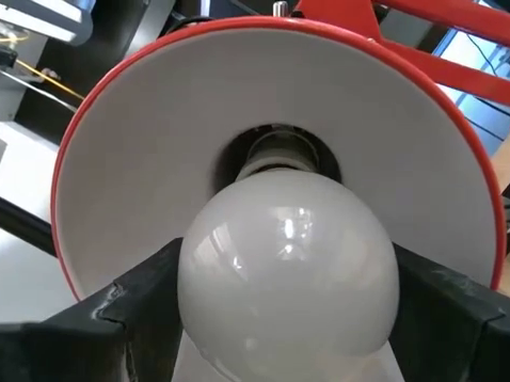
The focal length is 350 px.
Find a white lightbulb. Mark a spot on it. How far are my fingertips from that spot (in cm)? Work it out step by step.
Where the fingertips would meet: at (282, 252), depth ≈ 10.9 cm
White lightbulb: at (287, 261), depth ≈ 7.5 cm
Ahead = object depth − fingertip depth = 7.5 − 10.9 = -3.4 cm
Right of the fingertips ≈ -0.2 cm
Down from the fingertips ≈ -0.4 cm
Total distance = √(ahead² + right² + down²) = √((-3.4)² + (-0.2)² + (-0.4)²) = 3.4 cm
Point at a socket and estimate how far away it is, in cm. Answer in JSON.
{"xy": [276, 160], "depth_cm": 11.1}
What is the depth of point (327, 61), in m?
0.093
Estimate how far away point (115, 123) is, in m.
0.109
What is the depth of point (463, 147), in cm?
9.4
